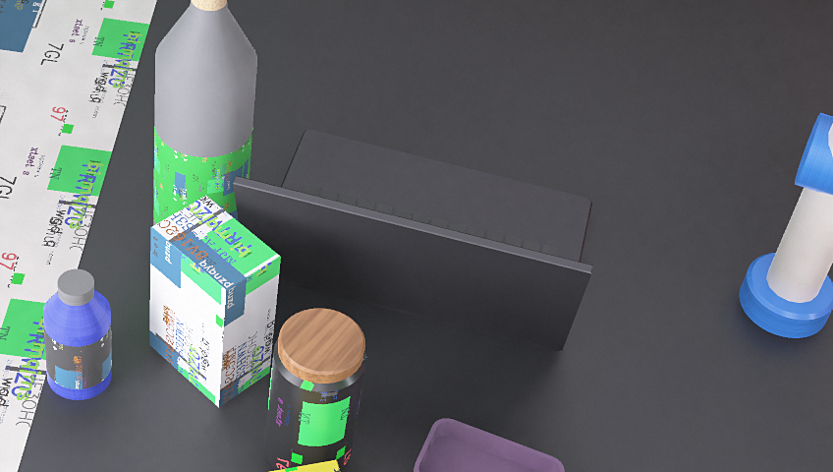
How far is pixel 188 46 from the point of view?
51.52 inches

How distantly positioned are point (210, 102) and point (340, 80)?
1.301ft

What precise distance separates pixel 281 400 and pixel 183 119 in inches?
10.40

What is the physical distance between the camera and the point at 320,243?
138.0 centimetres

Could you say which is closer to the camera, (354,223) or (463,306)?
(354,223)

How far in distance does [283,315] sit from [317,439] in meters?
0.207

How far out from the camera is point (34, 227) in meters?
2.390

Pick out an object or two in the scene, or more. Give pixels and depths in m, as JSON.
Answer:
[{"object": "jar", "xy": [314, 389], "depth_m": 1.238}]

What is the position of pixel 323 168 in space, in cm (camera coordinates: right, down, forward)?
(-9.5, -6.9, 159.1)

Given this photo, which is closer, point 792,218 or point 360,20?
point 792,218

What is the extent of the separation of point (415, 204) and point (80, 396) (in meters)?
0.401

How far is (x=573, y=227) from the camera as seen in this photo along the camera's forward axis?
5.176 ft

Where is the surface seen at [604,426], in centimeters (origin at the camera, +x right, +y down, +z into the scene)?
(17.2, 17.4, 141.9)

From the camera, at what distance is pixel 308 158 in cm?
159.8

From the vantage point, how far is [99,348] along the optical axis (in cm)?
132.8

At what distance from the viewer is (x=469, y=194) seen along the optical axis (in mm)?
1592

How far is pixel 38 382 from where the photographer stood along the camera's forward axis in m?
2.187

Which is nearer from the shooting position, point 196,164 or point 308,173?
point 196,164
